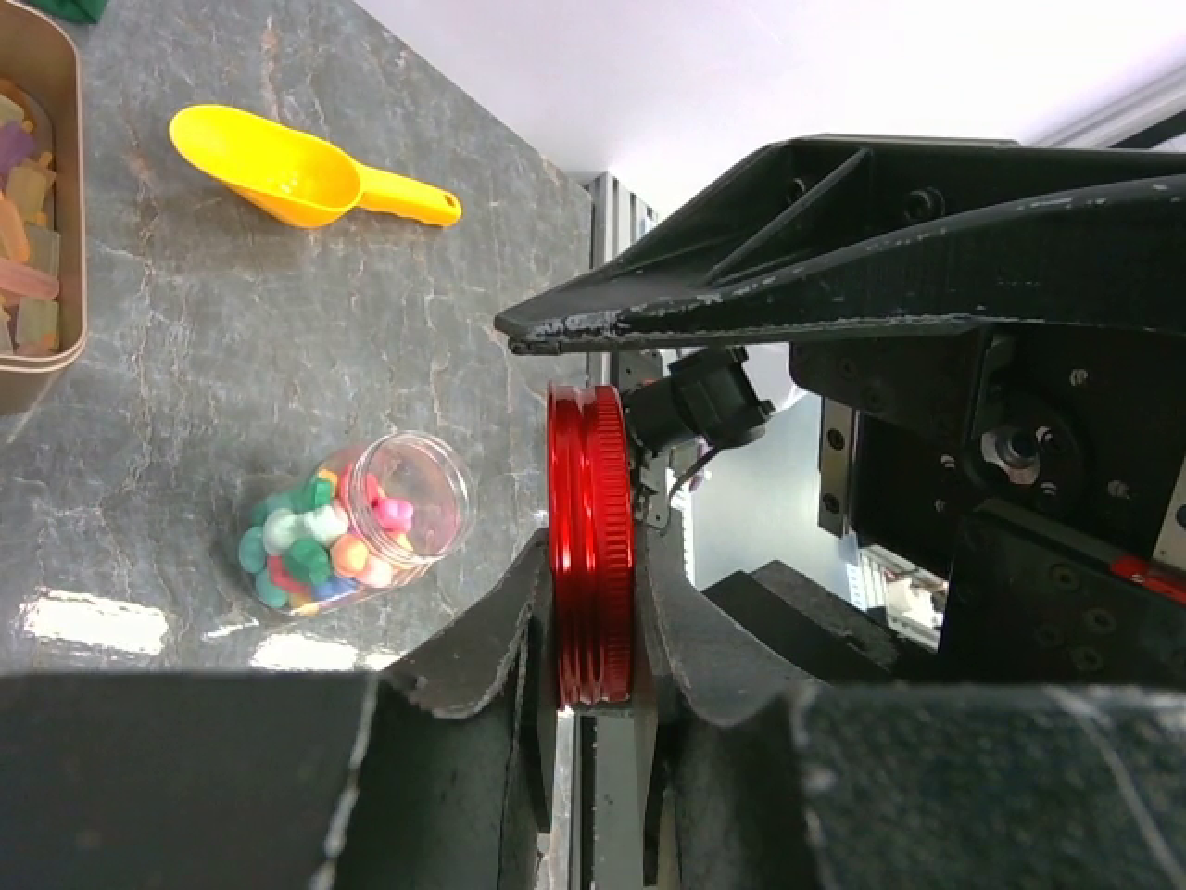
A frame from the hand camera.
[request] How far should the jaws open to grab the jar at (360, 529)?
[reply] Close to 73 millimetres.
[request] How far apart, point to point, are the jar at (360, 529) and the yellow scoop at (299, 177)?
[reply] I get 265 millimetres.
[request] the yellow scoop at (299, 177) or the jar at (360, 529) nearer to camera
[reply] The jar is in front.
